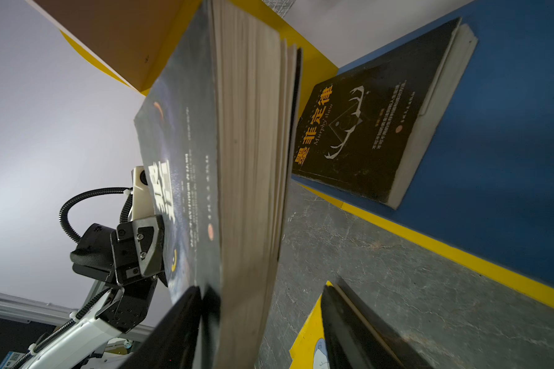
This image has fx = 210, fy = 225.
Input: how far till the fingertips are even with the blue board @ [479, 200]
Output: The blue board @ [479, 200]: 4.6 cm.
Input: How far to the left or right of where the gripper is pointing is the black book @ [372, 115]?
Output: My estimate is 11.5 cm to the right.
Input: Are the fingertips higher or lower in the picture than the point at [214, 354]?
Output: The fingertips are higher in the picture.
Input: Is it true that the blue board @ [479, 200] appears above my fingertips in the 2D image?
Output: Yes.
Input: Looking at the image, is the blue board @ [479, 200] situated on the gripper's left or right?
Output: Right, as far as I can tell.
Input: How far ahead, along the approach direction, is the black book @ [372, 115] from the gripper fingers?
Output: Close to 15.2 cm.
